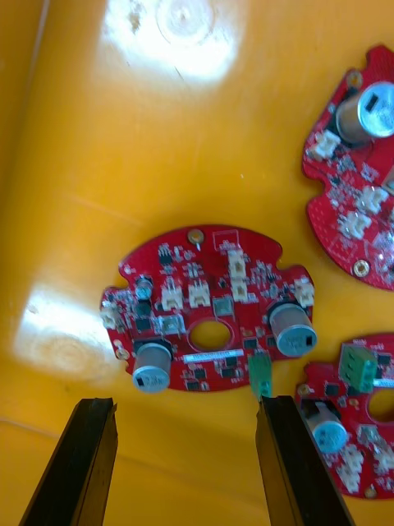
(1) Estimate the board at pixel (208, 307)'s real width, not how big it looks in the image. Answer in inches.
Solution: 3.4 inches
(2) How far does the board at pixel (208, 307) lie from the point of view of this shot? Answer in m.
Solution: 0.138 metres
